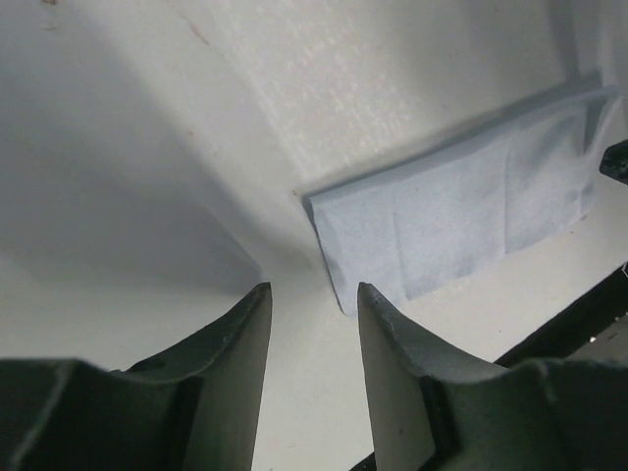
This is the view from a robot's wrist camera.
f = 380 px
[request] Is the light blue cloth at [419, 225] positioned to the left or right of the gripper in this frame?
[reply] Right
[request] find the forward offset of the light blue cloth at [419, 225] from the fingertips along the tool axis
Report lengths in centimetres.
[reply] ~2.7 cm
